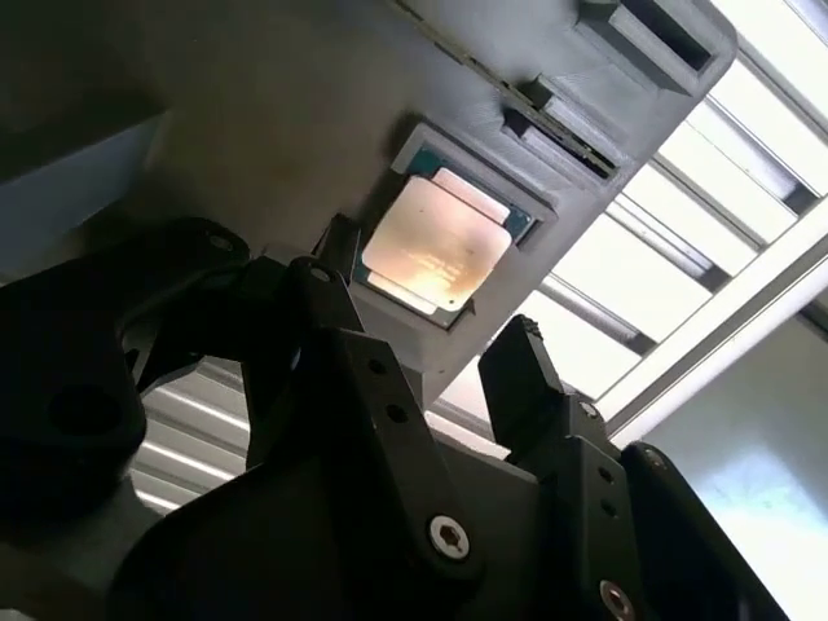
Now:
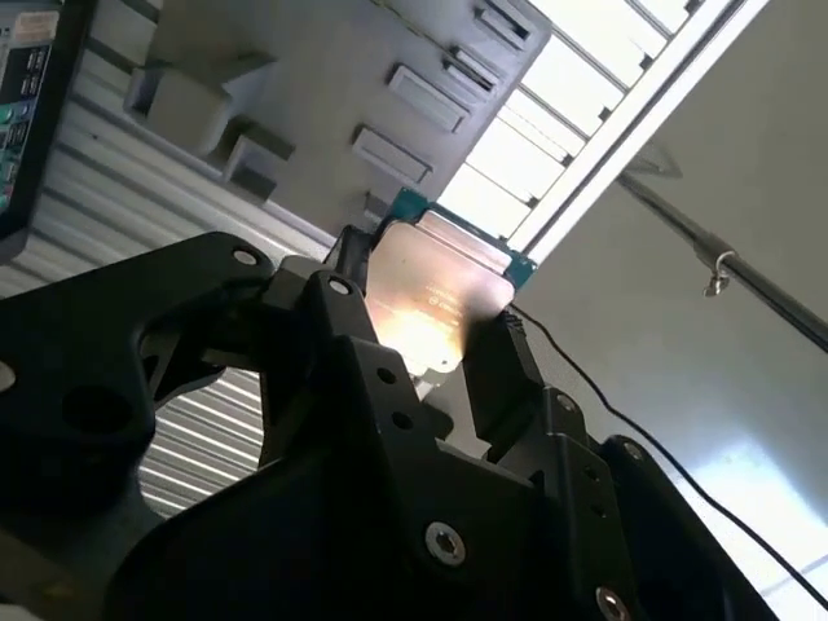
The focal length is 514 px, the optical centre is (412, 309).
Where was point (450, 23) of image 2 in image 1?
[523, 35]
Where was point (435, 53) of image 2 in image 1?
[489, 94]
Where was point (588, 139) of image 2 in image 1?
[760, 244]
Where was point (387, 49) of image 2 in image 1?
[390, 88]
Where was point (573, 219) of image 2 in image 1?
[714, 370]
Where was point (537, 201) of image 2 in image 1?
[654, 342]
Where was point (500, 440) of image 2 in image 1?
on the gripper
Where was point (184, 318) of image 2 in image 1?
on the gripper
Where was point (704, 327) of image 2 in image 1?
[749, 366]
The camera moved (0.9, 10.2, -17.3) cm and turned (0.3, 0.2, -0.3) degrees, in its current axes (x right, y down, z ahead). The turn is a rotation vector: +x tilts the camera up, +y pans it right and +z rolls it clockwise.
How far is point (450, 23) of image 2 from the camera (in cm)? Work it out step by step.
Match in image 1: (523, 35)
Lens distortion: small
With the camera's turn undone = (523, 35) rotated by (-0.3, -0.2, 0.3) degrees = (522, 39)
Parallax in x = 522 - 450 = 72 px
Pixels from centre = 522 - 412 = 110 px
Depth = (focal length * move right - pixels from centre * move ahead) / parallax = (514 * 0.9 - 110 * (-17.3)) / 72 = (462.6 - (-1903)) / 72 = 2365.6 / 72 = 32.9 cm
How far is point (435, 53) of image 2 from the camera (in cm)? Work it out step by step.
Match in image 1: (489, 94)
Lens distortion: small
With the camera's turn undone = (489, 94) rotated by (-0.3, -0.2, 0.3) degrees = (488, 98)
Parallax in x = 488 - 435 = 53 px
Pixels from centre = 488 - 412 = 76 px
Depth = (focal length * move right - pixels from centre * move ahead) / parallax = (514 * 0.9 - 76 * (-17.3)) / 53 = (462.6 - (-1314.8)) / 53 = 1777.4 / 53 = 33.5 cm
